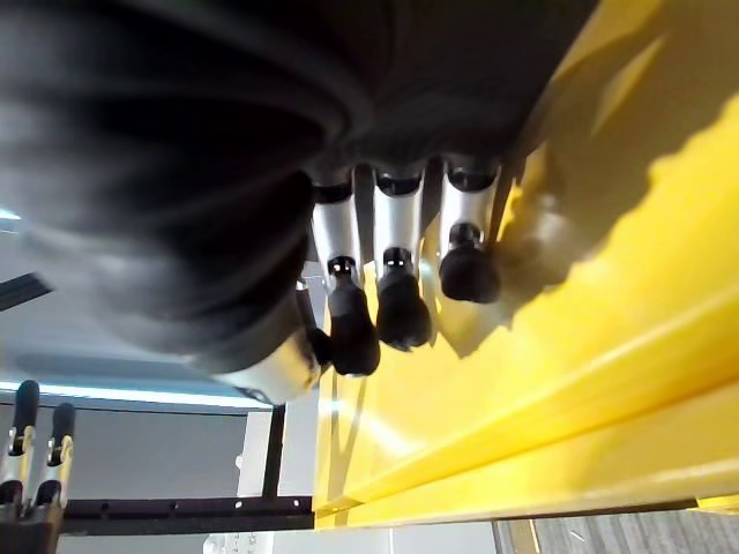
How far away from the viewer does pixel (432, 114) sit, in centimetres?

It's about 8 cm away.

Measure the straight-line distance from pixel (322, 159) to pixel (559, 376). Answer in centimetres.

It comes to 7 cm.

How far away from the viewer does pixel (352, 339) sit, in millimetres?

I'd estimate 113 mm.

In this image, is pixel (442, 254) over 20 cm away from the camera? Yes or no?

No.

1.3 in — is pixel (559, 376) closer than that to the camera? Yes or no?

No.

